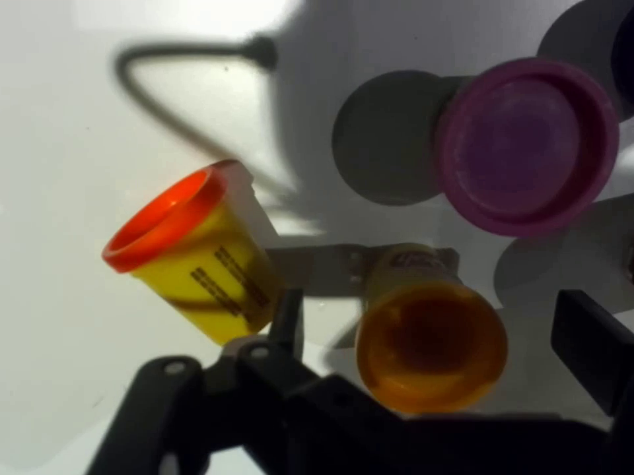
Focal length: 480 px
- How far is the yellow tub at (199, 264) from me, looking through this camera, in cm?
- about 16.9 centimeters
- If you stretched a string from the yellow tub at (199, 264) straight to pixel (403, 125), how long would it be, in cm?
- about 9.4 centimeters
- Pixel (532, 115) to the orange tub at (429, 340), how far, in cm?
- about 8.0 centimeters
